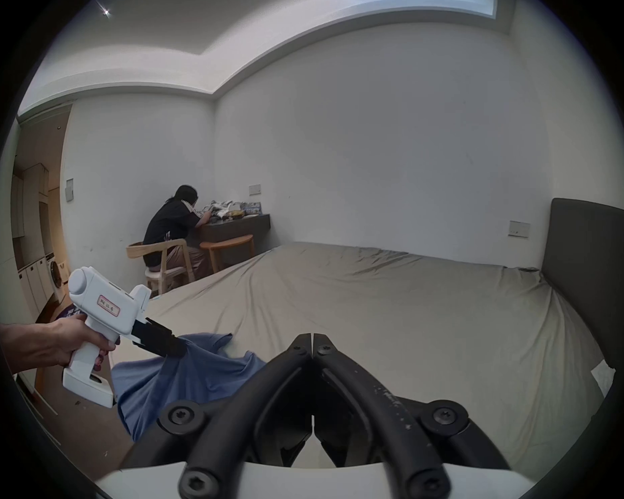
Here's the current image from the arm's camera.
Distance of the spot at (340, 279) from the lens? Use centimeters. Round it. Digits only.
89

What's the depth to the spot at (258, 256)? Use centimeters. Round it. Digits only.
132

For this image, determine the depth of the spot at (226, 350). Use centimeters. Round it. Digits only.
46

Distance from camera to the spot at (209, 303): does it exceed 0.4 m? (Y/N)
Y

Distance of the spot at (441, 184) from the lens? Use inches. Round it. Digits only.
37

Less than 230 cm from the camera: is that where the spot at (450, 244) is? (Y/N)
Y

